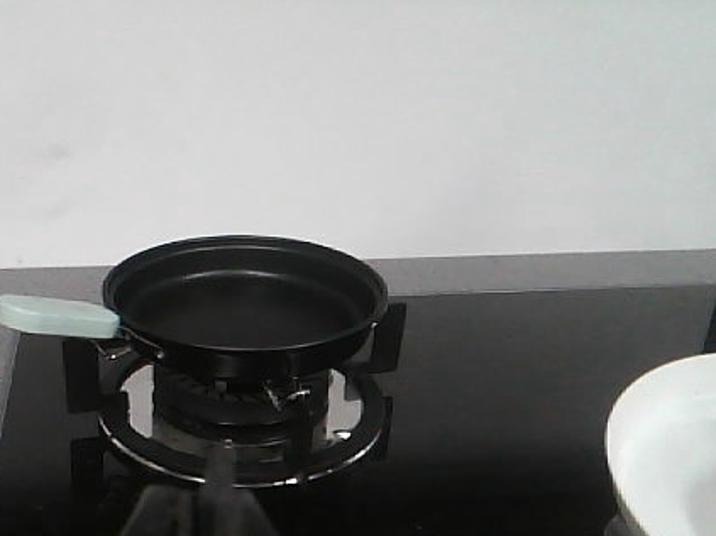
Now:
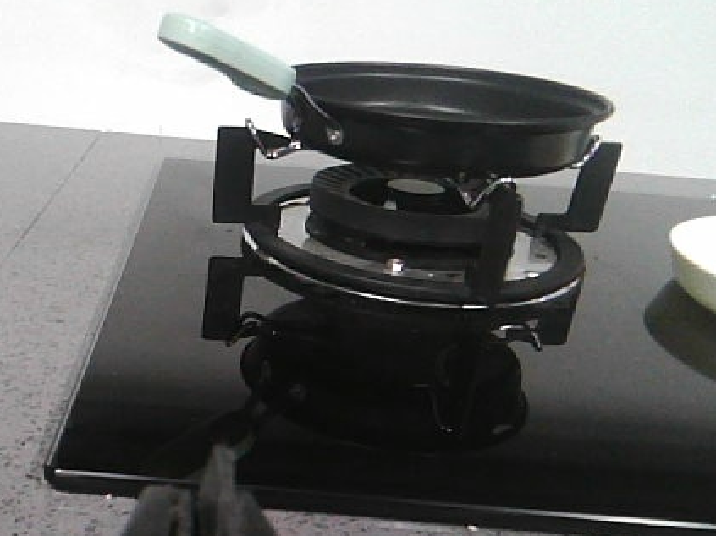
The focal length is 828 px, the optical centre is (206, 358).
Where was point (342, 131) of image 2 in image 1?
[166, 352]
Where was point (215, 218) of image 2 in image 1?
[71, 411]
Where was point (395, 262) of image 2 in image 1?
[227, 442]
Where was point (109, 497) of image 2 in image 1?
out of view
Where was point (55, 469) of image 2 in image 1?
out of view
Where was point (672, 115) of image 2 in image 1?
[470, 209]
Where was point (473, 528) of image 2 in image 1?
out of view
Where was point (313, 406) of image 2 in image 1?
out of view
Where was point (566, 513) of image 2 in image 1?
out of view
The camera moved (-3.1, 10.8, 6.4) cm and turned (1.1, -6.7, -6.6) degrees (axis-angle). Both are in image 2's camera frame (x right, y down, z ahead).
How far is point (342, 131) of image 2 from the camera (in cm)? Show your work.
In image 1: (166, 352)
Lens distortion: small
Corrected for the turn = (166, 352) rotated by (-1.1, 6.7, 6.6) degrees = (263, 369)
Shift in y = 369 - 131 = 238 px
Pixels from centre = 369 - 358 = 11 px
Depth = (focal length * move down - pixels from centre * move ahead) / shift = (828 * 10.8 - 11 * 6.4) / 238 = (8942.4 - 70.4) / 238 = 8872 / 238 = 37.3 cm
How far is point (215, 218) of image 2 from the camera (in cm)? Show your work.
In image 1: (71, 411)
Lens distortion: small
Corrected for the turn = (71, 411) rotated by (-1.1, 6.7, 6.6) degrees = (163, 416)
Shift in y = 416 - 218 = 198 px
Pixels from centre = 416 - 358 = 58 px
Depth = (focal length * move down - pixels from centre * move ahead) / shift = (828 * 10.8 - 58 * 6.4) / 198 = (8942.4 - 371.2) / 198 = 8571.2 / 198 = 43.3 cm
